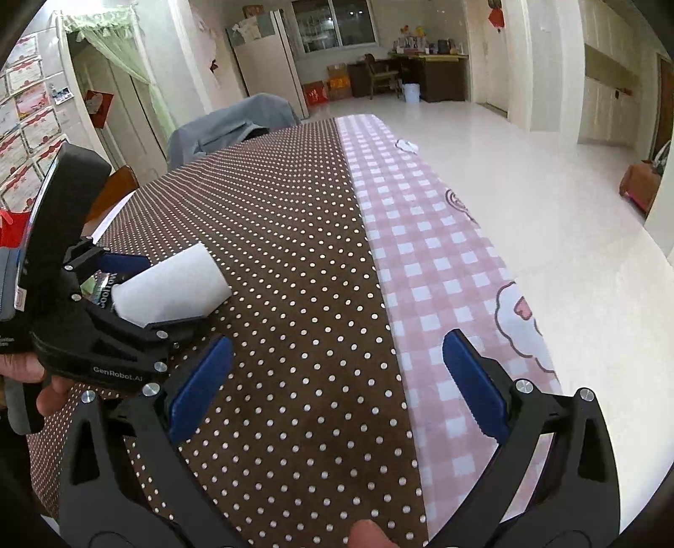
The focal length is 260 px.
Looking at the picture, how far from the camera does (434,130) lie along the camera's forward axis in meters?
2.177

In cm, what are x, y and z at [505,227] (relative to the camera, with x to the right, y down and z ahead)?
(88.2, -17.2, 116.8)

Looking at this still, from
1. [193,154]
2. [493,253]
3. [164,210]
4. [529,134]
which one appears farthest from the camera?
[529,134]

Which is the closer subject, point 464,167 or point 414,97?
point 464,167

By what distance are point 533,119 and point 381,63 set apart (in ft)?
8.743

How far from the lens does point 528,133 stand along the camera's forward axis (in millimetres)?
1973

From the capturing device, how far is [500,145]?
71.39 inches

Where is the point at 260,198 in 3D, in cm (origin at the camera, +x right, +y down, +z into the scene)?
(-9.9, -7.9, 31.6)

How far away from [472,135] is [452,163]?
71.9 centimetres

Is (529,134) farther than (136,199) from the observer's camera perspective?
Yes

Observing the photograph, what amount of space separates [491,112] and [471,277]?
3.490 metres

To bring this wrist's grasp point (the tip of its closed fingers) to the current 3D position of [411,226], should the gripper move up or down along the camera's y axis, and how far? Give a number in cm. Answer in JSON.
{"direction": "up", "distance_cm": 6.7}

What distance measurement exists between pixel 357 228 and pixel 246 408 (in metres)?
0.172

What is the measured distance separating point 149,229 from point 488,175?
1857 millimetres

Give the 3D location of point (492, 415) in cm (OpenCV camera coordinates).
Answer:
(5.0, 5.0, 6.2)

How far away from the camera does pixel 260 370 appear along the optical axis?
0.510ft

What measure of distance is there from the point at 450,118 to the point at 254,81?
101.07 inches

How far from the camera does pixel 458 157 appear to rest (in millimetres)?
1746

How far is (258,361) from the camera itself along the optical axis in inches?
6.35

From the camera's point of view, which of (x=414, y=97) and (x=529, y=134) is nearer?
(x=529, y=134)

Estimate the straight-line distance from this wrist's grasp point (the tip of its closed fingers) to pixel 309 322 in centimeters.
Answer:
5.0

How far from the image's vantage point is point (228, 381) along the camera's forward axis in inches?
6.03

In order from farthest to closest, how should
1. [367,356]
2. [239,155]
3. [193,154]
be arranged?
1. [193,154]
2. [239,155]
3. [367,356]

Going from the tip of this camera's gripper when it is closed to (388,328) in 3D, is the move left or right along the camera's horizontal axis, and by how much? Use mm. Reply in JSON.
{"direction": "right", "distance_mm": 31}

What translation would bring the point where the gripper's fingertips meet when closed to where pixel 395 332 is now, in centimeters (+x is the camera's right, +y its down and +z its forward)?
(3.5, 0.9, 2.9)

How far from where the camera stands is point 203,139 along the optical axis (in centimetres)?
72.4

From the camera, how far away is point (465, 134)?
6.678 ft
